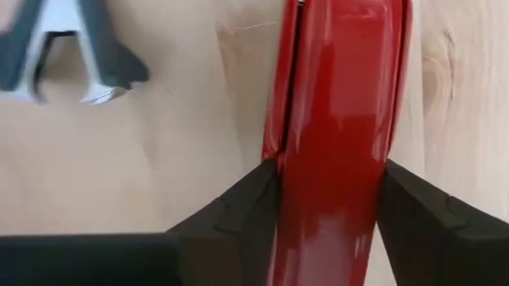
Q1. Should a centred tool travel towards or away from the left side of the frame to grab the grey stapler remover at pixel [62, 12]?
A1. towards

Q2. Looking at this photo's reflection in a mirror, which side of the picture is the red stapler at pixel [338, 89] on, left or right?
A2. left

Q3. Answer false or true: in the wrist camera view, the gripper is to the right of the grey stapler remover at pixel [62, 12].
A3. true

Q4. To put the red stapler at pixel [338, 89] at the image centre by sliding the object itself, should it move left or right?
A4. left

